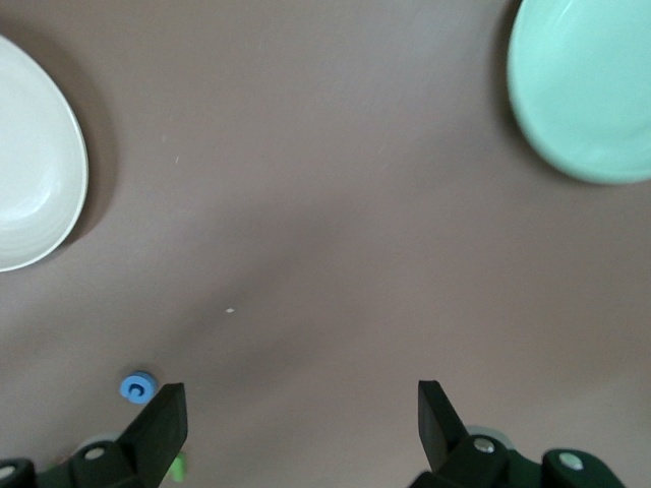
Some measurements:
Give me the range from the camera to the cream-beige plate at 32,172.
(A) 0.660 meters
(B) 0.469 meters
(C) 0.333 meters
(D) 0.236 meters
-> (C)
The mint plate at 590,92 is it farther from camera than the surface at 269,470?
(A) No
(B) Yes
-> (A)
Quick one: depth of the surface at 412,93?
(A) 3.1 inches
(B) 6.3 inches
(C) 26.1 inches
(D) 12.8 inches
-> (D)
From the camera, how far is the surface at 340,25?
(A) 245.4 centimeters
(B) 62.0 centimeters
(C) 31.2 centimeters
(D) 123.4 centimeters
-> (C)
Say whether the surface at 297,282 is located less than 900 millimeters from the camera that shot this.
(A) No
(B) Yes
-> (B)
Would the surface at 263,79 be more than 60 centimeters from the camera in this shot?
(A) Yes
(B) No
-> (B)
